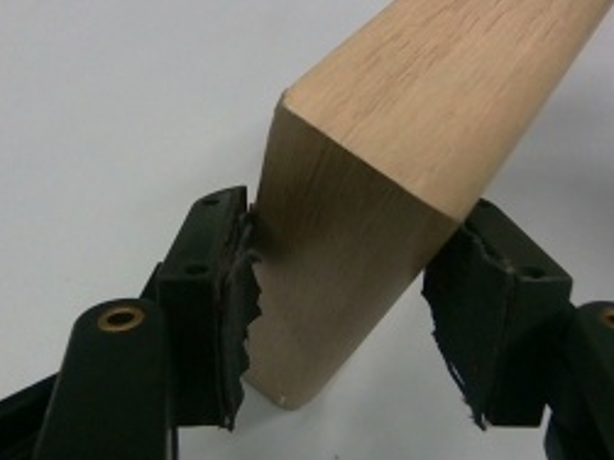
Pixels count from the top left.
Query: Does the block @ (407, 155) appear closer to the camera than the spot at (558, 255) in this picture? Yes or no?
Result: Yes
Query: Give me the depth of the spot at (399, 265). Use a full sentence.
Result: The distance from the camera to the spot at (399, 265) is 8.7 centimeters.
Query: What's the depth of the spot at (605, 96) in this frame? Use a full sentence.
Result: The estimated depth of the spot at (605, 96) from the camera is 27.3 centimeters.
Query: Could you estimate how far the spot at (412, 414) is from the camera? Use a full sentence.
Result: The depth of the spot at (412, 414) is 17.1 centimeters.
